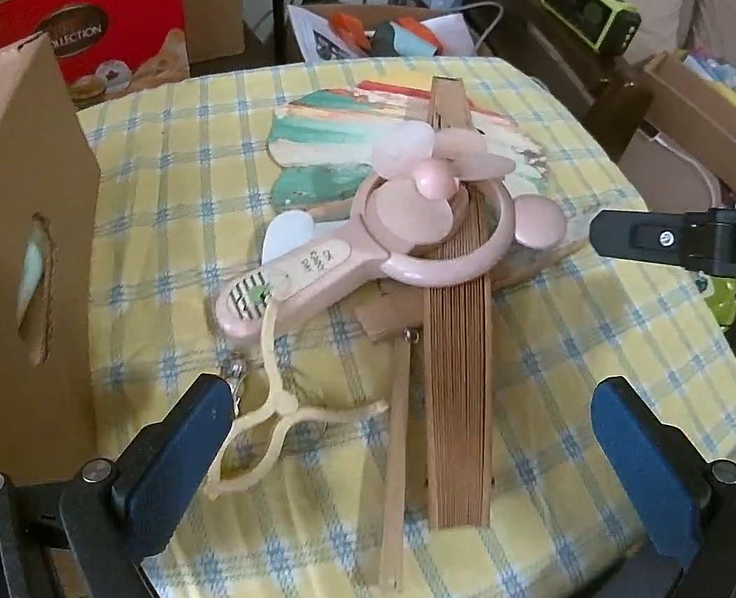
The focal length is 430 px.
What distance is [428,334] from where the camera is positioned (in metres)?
0.199

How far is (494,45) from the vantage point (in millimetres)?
675

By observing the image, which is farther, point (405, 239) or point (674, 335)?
point (674, 335)

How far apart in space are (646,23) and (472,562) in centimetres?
110.5

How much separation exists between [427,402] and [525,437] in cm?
5.6

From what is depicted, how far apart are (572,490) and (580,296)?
0.117m

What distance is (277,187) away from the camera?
253 mm

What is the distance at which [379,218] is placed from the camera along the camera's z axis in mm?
202

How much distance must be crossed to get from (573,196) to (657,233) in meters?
0.164

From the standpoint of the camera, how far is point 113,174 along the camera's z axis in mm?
247

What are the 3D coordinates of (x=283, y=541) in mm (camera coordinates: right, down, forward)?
(-38, 103, 161)

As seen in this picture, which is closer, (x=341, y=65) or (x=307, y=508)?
(x=307, y=508)

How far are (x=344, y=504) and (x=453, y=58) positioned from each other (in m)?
0.378

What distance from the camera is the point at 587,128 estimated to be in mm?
502

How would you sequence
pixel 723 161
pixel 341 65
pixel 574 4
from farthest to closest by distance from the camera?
1. pixel 723 161
2. pixel 574 4
3. pixel 341 65

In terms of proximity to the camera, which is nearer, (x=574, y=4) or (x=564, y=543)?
(x=564, y=543)

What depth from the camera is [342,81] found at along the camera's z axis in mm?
317

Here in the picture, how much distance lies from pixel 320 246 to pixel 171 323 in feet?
0.285

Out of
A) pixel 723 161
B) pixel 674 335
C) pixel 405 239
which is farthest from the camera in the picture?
pixel 723 161

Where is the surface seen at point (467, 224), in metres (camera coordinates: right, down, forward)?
(0.048, -0.036, 0.204)

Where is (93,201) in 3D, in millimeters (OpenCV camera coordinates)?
(-171, -55, 223)

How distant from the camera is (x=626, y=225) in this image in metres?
0.146

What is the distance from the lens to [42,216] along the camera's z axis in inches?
5.97
